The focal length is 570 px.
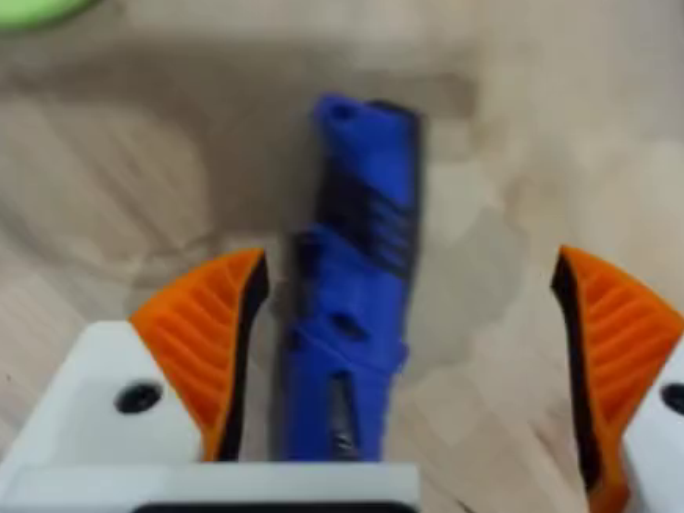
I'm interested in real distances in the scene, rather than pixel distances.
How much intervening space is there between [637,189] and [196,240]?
8.91 inches

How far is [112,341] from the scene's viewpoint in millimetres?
156

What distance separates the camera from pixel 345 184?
0.714ft

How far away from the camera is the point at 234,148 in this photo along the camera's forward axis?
23.5cm

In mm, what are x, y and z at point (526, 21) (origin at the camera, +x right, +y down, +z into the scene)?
(81, -104, 244)

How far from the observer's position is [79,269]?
23.7 cm

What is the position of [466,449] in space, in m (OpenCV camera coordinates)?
(0.072, 0.111, 0.325)

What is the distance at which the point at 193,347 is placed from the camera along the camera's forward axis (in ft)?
0.536

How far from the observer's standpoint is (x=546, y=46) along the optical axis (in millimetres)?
251

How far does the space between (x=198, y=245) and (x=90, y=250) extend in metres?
0.040

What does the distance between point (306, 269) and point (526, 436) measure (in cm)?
18.9

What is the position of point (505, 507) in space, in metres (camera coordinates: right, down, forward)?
(0.102, 0.156, 0.350)

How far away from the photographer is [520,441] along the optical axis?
0.335 meters

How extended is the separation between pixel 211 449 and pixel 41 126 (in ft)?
0.477

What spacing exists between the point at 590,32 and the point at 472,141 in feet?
0.245

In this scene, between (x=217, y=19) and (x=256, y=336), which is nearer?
(x=217, y=19)

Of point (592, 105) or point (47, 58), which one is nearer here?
point (47, 58)

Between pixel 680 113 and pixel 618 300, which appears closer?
pixel 618 300

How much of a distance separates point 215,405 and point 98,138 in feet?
0.416

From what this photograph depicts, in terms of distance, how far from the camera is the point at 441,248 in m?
0.277

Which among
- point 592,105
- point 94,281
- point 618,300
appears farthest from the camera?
point 592,105

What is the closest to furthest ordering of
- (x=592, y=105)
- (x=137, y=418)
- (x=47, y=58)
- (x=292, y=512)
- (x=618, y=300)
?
1. (x=292, y=512)
2. (x=137, y=418)
3. (x=618, y=300)
4. (x=47, y=58)
5. (x=592, y=105)

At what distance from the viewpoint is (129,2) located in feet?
0.678
